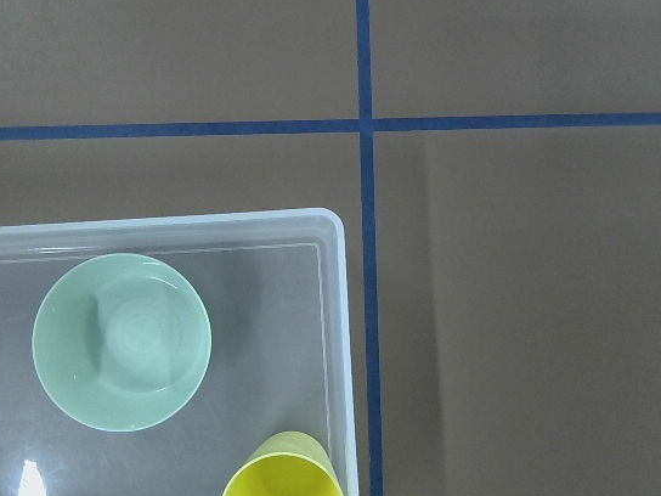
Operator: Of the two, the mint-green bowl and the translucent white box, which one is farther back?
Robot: the mint-green bowl
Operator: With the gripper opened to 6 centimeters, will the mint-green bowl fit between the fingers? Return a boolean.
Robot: false
